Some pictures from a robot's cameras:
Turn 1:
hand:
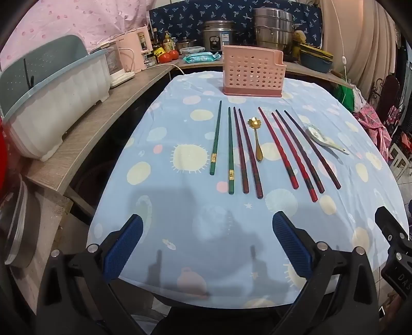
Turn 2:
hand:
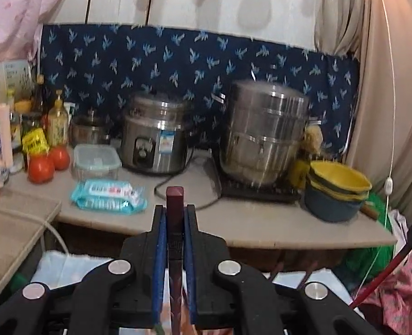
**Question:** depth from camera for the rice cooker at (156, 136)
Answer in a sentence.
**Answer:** The rice cooker at (156, 136) sits about 890 mm away.

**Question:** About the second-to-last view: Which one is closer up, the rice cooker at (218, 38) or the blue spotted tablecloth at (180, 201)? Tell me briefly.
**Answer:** The blue spotted tablecloth.

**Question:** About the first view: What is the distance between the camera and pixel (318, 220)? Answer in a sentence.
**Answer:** I'd estimate 173 mm.

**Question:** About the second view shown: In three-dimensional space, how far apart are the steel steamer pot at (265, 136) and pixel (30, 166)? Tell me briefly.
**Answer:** 726 mm

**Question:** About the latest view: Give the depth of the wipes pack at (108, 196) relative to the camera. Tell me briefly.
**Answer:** Roughly 700 mm.

